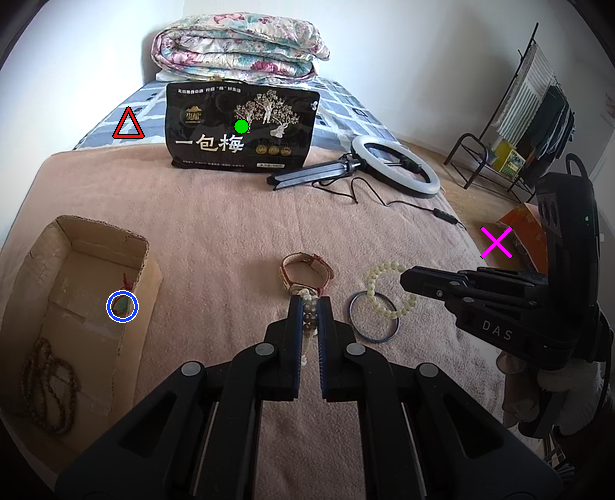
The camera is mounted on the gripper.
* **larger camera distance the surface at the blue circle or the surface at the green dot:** The surface at the green dot.
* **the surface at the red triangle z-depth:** 442 mm.
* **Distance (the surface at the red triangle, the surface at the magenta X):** 1926 mm.
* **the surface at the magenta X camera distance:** 1217 mm.
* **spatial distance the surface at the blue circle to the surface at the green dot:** 296 mm.
